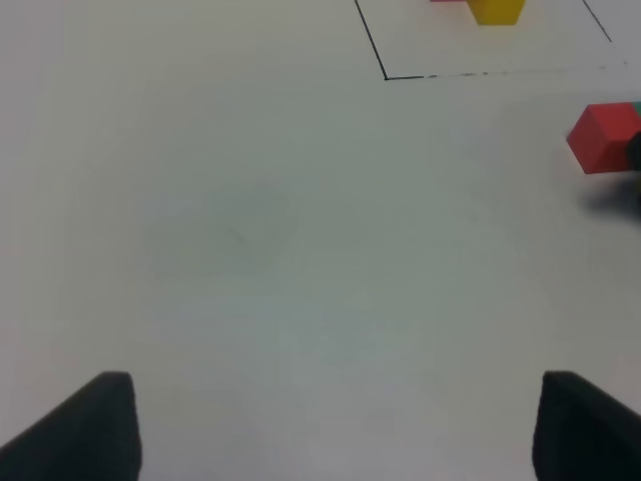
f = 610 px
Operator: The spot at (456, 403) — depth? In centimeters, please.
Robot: approx. 36.7 centimeters
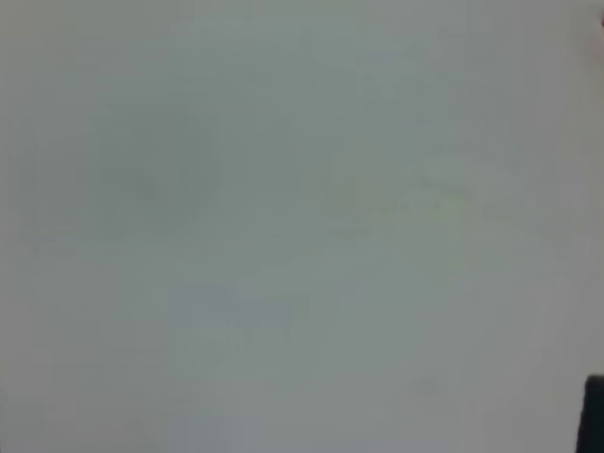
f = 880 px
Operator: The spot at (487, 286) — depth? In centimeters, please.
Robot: approx. 41.2 centimeters
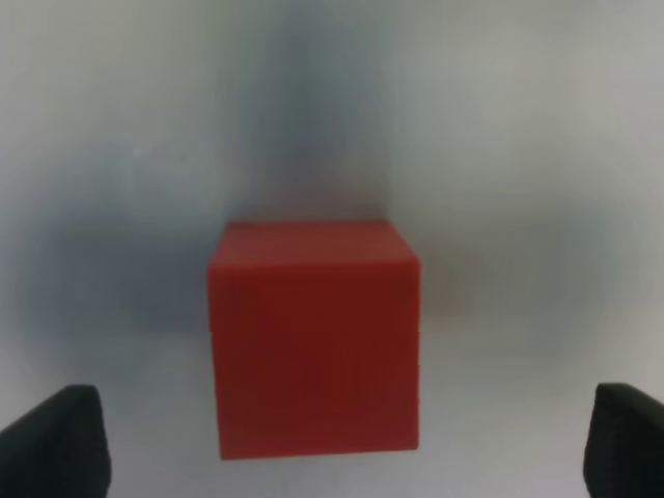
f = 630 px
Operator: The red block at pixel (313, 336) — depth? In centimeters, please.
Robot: approx. 12.8 centimeters
